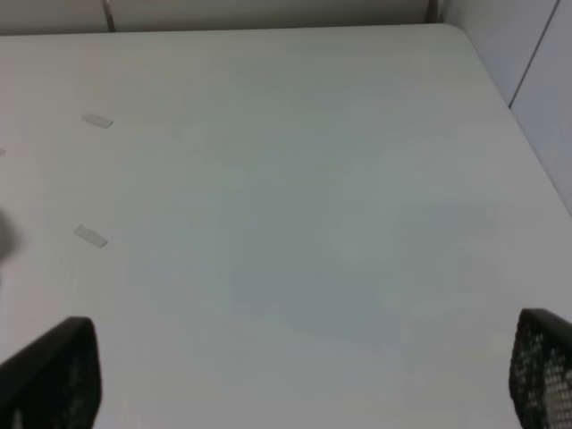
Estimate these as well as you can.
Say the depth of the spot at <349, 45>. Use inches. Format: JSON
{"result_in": 26.7}
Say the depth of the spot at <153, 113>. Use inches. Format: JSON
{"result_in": 22.8}
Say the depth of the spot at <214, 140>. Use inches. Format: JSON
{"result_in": 21.7}
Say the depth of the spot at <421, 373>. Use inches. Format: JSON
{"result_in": 15.2}
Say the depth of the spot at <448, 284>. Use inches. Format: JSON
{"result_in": 17.2}
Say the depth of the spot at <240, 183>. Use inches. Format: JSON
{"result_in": 20.1}
